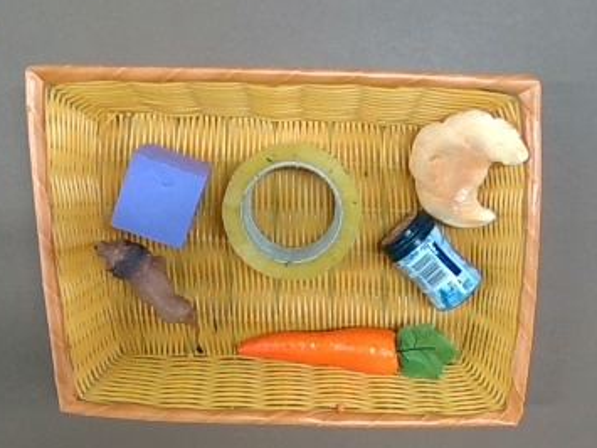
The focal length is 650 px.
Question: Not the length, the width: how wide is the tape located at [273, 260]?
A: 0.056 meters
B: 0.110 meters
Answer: B

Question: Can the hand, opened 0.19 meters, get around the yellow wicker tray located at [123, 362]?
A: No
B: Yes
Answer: A

